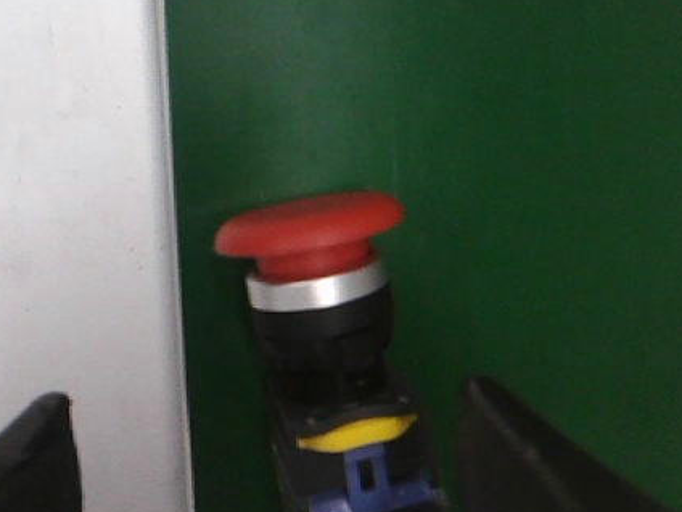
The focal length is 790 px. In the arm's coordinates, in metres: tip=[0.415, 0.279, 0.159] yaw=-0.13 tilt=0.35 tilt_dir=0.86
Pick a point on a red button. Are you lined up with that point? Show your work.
Red button: at (314, 237)
Spot straight below the gripper: (219, 351)
Offset right in the image ≈ 0.014 m
Offset up in the image ≈ 0.029 m
Image right, in the arm's axes = (cos(yaw), sin(yaw)) = (cos(-0.13), sin(-0.13)) = (0.992, -0.130)
Image up, in the arm's axes = (-sin(yaw), cos(yaw)) = (0.130, 0.992)
Move = offset right · image right + offset up · image up = 0.014 · (0.992, -0.130) + 0.029 · (0.130, 0.992) = (0.018, 0.027) m
New position = tip + move = (0.415, 0.279) + (0.018, 0.027) = (0.433, 0.306) m
Length of the move = √(0.018² + 0.027²) = 0.032 m
Lined up (within 0.02 m)? 0.032 ≥ 0.02, so no
